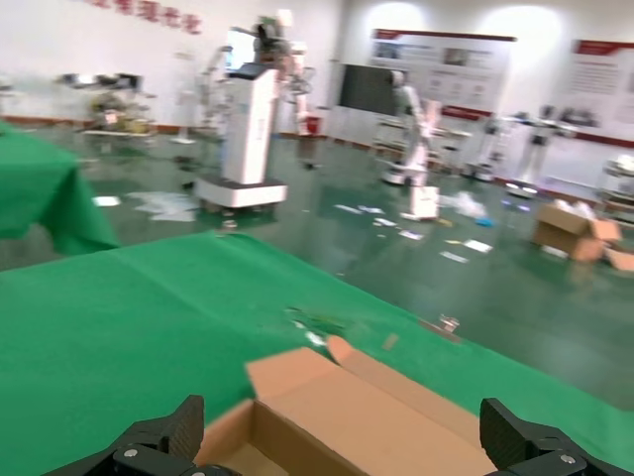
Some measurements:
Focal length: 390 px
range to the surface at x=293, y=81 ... 2.87 meters
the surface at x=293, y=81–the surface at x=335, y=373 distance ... 2.74 meters
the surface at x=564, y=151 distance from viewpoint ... 5.18 meters
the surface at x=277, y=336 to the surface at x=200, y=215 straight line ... 2.63 meters
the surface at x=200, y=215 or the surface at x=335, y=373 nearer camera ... The surface at x=335, y=373
